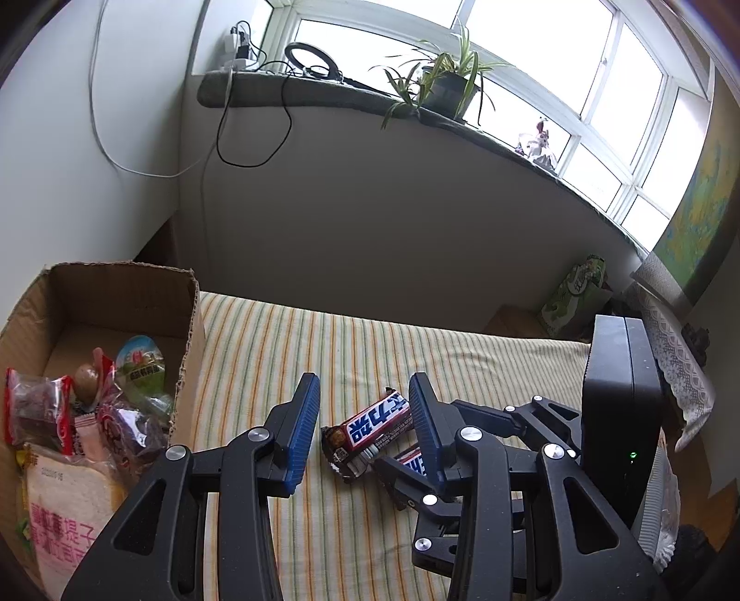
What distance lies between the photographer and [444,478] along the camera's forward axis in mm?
67

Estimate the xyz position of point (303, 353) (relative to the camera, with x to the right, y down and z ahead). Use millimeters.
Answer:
(-50, 38, 226)

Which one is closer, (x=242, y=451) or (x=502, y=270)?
(x=242, y=451)

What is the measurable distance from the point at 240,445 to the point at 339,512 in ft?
0.385

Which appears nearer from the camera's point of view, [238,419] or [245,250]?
[238,419]

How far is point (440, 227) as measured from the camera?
63.3 centimetres

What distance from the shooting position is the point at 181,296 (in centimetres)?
17.3

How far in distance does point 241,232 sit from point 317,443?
1.815 ft

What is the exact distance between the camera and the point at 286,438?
0.252ft

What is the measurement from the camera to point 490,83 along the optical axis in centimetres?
94.6

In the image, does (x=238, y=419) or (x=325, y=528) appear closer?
(x=325, y=528)

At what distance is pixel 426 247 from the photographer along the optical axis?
66.7 centimetres

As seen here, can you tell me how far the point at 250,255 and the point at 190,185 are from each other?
0.227 m

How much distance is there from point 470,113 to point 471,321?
0.628 metres

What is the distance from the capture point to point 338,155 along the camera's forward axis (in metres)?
0.504

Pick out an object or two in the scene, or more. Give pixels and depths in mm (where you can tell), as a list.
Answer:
- potted plant [444, 88]: 428 mm
- open cardboard box [185, 324]

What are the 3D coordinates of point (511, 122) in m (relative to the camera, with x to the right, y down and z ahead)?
(0.755, -0.948, 1.090)

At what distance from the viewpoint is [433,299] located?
2.599 ft
